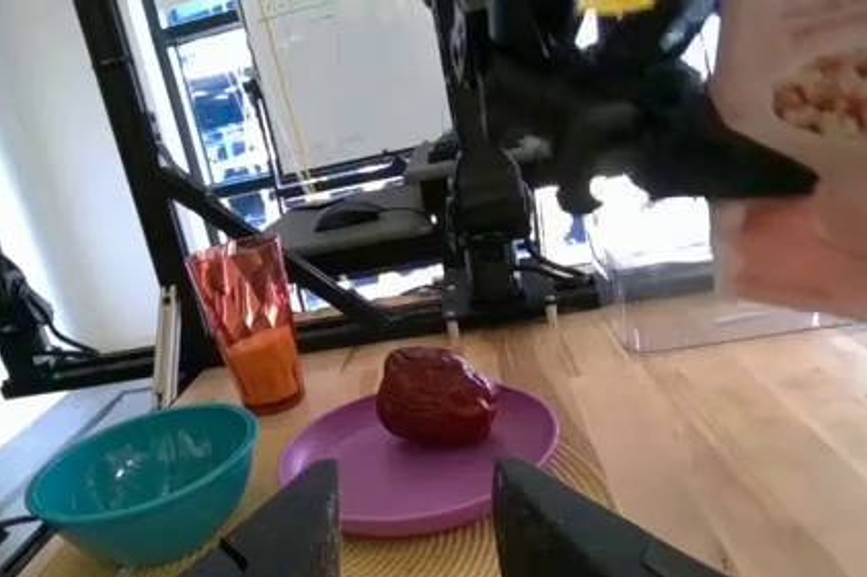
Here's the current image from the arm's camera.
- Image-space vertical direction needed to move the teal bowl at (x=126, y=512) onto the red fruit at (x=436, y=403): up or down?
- up
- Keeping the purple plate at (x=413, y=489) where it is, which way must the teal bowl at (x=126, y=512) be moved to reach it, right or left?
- right
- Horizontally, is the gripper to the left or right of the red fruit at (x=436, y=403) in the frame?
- left
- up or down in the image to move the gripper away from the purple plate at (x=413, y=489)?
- up
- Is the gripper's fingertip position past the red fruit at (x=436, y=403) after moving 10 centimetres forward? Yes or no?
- no
